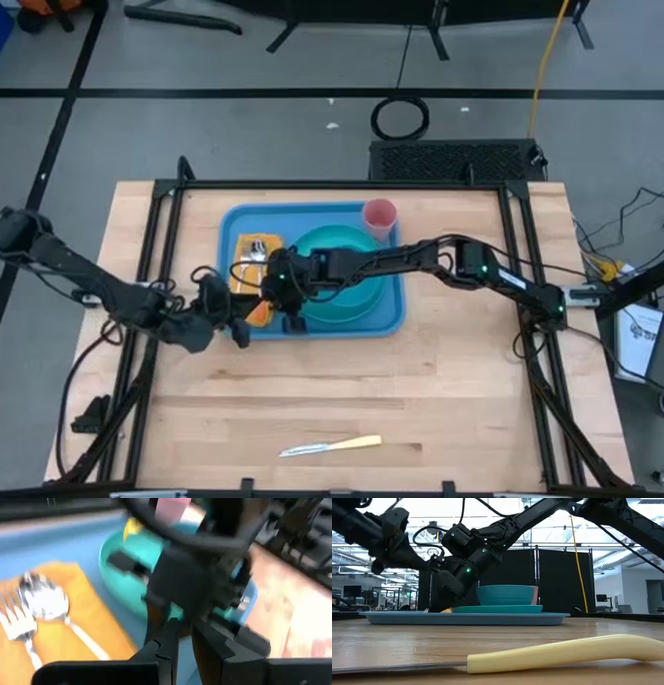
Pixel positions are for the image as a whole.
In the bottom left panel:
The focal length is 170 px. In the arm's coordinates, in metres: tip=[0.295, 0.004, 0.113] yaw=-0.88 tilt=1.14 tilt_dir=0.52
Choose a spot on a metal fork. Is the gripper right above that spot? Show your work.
Metal fork: at (15, 623)
Spot straight below the gripper: (141, 675)
Gap right in the image ≈ -0.140 m
Gap up in the image ≈ 0.035 m
Image right, in the arm's axes = (cos(yaw), sin(yaw)) = (cos(-0.88), sin(-0.88)) = (0.637, -0.771)
Image up, in the arm's axes = (-sin(yaw), cos(yaw)) = (0.771, 0.637)
Move = gap right * image right + gap up * image up = -0.140 * (0.637, -0.771) + 0.035 * (0.771, 0.637) = (-0.062, 0.130) m
Goal = tip + move = (0.295, 0.004) + (-0.062, 0.130) = (0.233, 0.134) m
Length of the move = sqrt((-0.062)^2 + 0.130^2) = 0.144 m
Lined up (within 0.02 m)? 0.144 >= 0.02, so no
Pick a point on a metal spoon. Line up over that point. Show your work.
Metal spoon: at (49, 602)
Spot straight below the gripper: (141, 675)
Gap right in the image ≈ -0.123 m
Gap up in the image ≈ 0.069 m
Image right, in the arm's axes = (cos(yaw), sin(yaw)) = (cos(-0.88), sin(-0.88)) = (0.637, -0.771)
Image up, in the arm's axes = (-sin(yaw), cos(yaw)) = (0.771, 0.637)
Move = gap right * image right + gap up * image up = -0.123 * (0.637, -0.771) + 0.069 * (0.771, 0.637) = (-0.025, 0.139) m
Goal = tip + move = (0.295, 0.004) + (-0.025, 0.139) = (0.270, 0.143) m
Length of the move = sqrt((-0.025)^2 + 0.139^2) = 0.141 m
Lined up already (within 0.02 m)? 0.141 >= 0.02, so no
